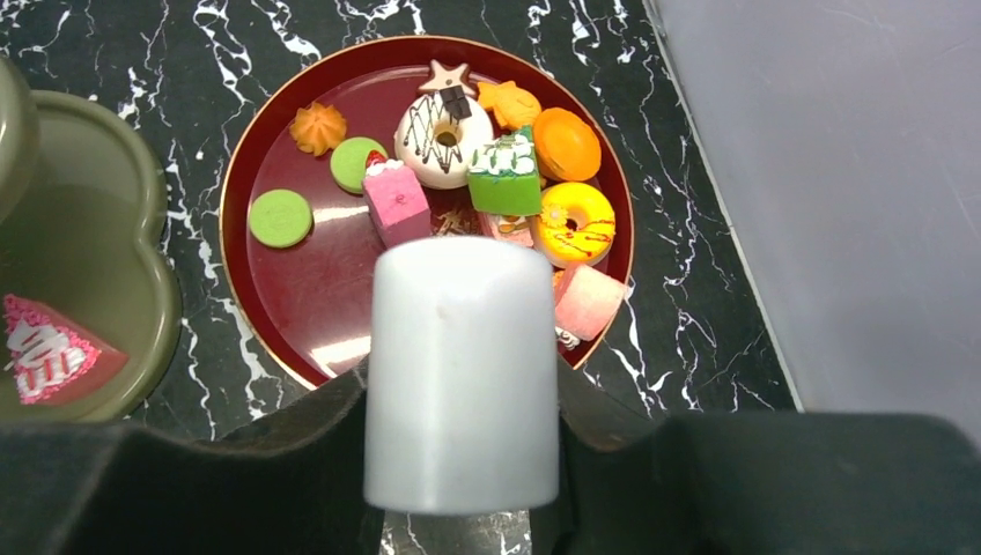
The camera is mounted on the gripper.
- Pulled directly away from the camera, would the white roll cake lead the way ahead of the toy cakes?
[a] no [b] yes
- [a]
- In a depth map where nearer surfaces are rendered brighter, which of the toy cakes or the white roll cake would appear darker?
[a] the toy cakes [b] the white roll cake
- [a]
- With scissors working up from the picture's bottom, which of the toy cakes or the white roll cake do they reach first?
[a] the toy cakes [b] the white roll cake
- [b]
